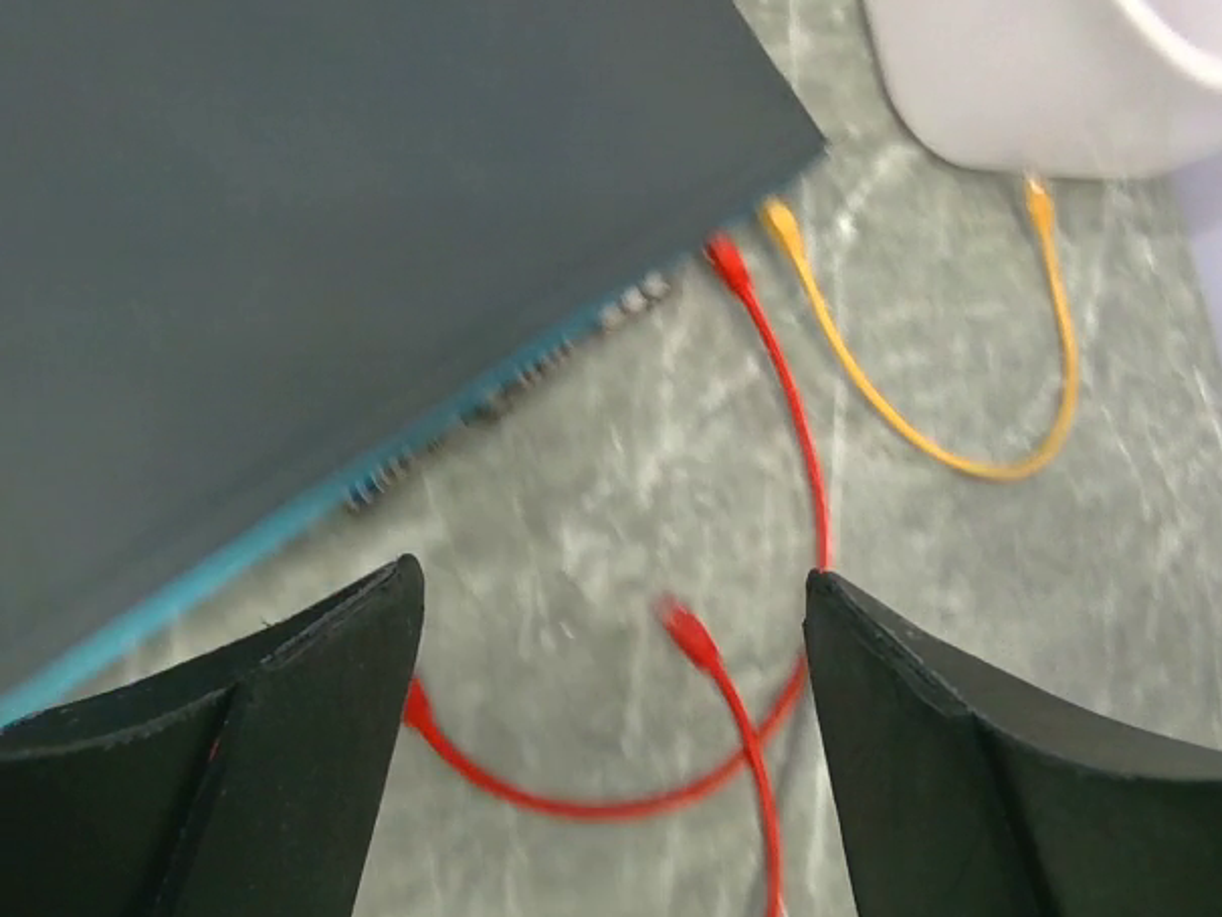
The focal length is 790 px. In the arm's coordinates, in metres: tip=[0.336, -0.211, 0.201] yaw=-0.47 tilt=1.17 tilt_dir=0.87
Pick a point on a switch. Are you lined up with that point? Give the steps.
Switch: at (301, 263)
Spot straight below the gripper: (409, 630)
Error right in the picture ≈ -0.056 m
Error up in the picture ≈ 0.121 m
Picture right, in the arm's axes = (cos(yaw), sin(yaw)) = (cos(-0.47), sin(-0.47)) = (0.892, -0.453)
Picture up, in the arm's axes = (-sin(yaw), cos(yaw)) = (0.453, 0.892)
Move = error right * picture right + error up * picture up = -0.056 * (0.892, -0.453) + 0.121 * (0.453, 0.892) = (0.005, 0.133) m
New position = tip + move = (0.336, -0.211) + (0.005, 0.133) = (0.341, -0.078) m
Distance to move = sqrt(0.005^2 + 0.133^2) = 0.133 m
Lined up (within 0.02 m)? 0.133 >= 0.02, so no
